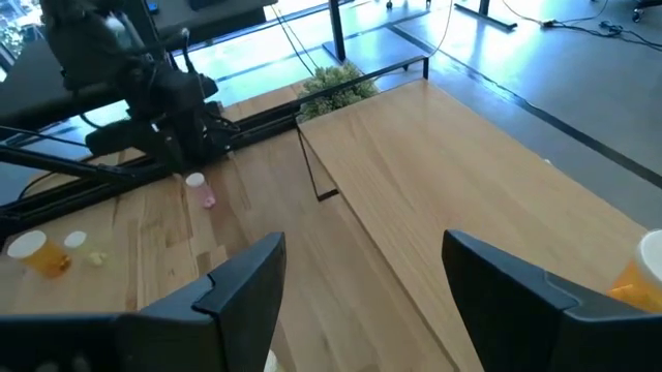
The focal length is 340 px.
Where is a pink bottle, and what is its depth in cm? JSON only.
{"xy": [197, 182], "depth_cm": 53.0}
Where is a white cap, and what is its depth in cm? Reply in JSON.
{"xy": [31, 241], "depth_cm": 48.1}
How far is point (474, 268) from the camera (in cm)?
8.6
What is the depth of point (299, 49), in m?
2.82
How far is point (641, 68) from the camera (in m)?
2.05
